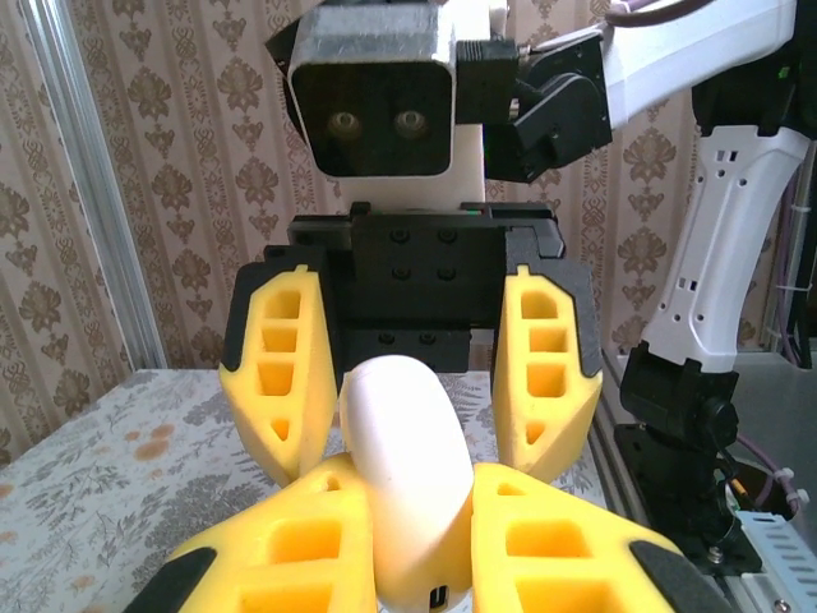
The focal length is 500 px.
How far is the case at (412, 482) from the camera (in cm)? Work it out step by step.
Actual size ≈ 1.8 cm
Opposite edges: (369, 493), (473, 468)
Size in the image = √((473 − 369)² + (493 − 468)²) = 107 px
Distance = focal length × actual size / size in the image = 500 × 1.8 / 107 = 8.4 cm
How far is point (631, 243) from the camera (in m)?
0.71
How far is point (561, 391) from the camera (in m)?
0.14
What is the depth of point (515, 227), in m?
0.16
